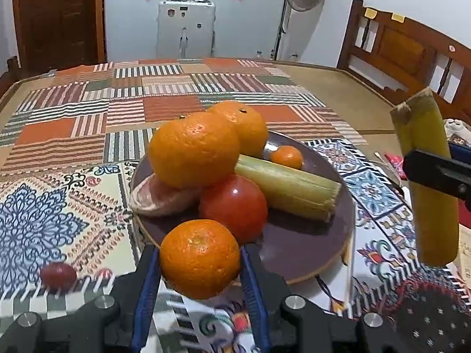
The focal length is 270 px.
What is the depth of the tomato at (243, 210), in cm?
18.4
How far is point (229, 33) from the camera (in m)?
1.876
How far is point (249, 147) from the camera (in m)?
0.236
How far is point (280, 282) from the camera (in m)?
0.088
